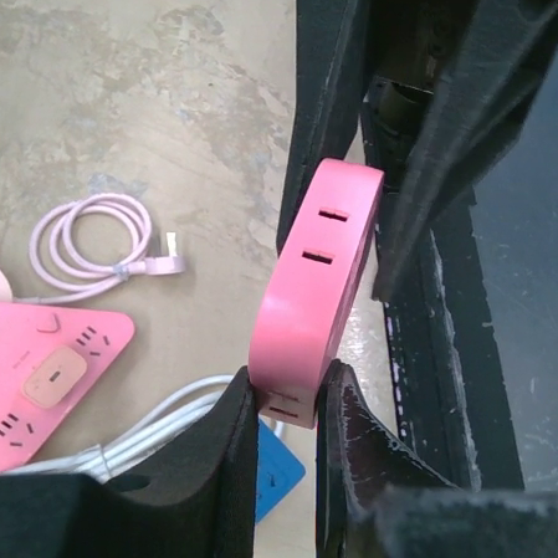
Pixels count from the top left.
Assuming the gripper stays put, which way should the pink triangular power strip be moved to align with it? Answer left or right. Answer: Right.
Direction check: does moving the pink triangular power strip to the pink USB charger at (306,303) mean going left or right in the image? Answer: Right.
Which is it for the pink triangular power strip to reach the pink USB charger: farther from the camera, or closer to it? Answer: Closer.
